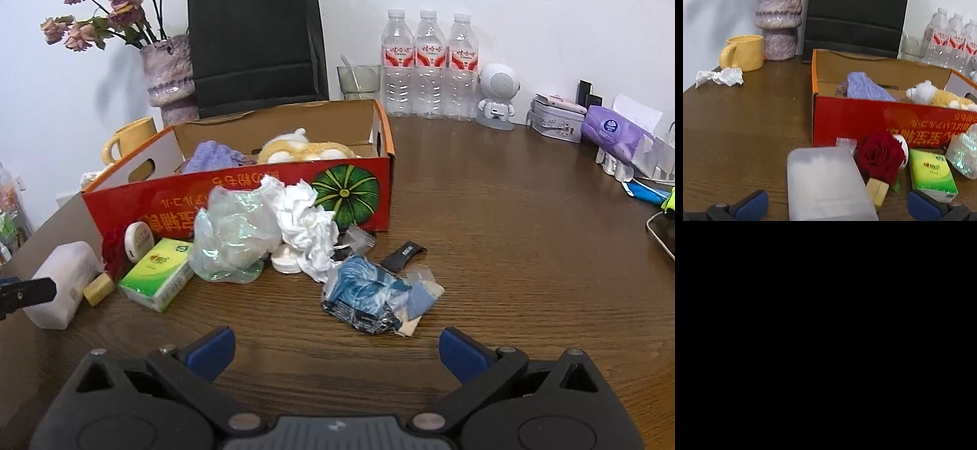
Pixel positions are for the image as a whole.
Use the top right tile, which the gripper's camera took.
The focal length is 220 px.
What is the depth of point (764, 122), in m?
0.309
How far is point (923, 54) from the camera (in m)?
0.623
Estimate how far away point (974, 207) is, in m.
0.211
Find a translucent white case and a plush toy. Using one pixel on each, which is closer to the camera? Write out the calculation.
Translucent white case: at (827, 193), depth ≈ 16.2 cm
Plush toy: at (939, 95), depth ≈ 32.9 cm
Compare the depths: 16.2 < 32.9
Closer: translucent white case
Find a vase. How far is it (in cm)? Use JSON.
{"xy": [778, 19], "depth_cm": 49.2}
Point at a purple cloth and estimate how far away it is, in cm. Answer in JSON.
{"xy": [865, 87], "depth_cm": 37.4}
